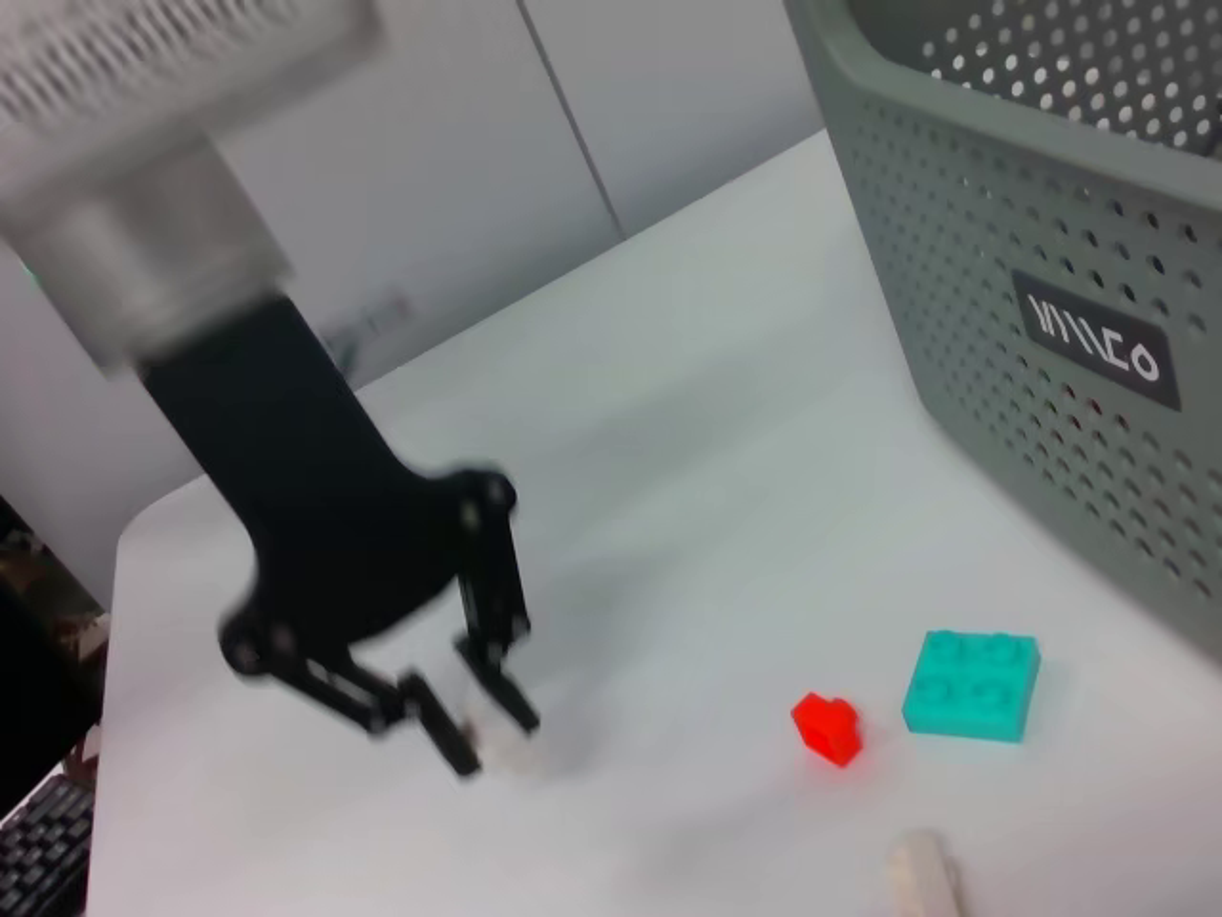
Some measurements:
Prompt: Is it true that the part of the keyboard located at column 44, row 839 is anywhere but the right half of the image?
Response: yes

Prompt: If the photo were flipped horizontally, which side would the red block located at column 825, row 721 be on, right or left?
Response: left

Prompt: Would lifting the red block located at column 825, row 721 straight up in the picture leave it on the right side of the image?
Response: yes

